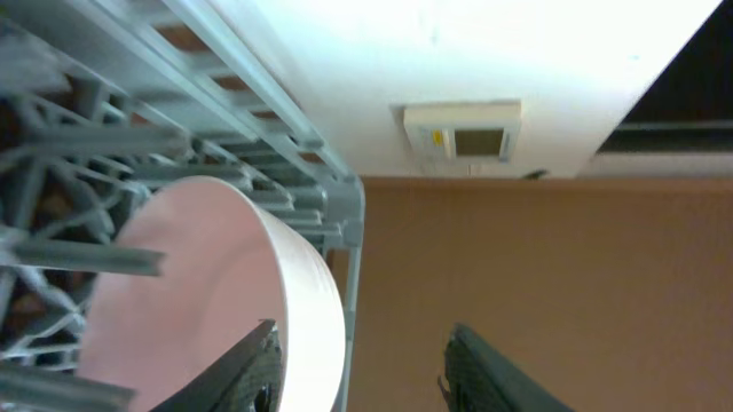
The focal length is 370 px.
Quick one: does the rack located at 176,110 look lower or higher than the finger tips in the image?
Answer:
In the image, the rack located at 176,110 appears higher than the finger tips.
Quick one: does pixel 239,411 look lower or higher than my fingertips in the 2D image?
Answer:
In the 2D image, pixel 239,411 appears lower than the fingertips.
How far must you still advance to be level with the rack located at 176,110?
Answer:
Roughly 6.8 in.
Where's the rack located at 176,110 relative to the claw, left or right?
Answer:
Hmm, left.
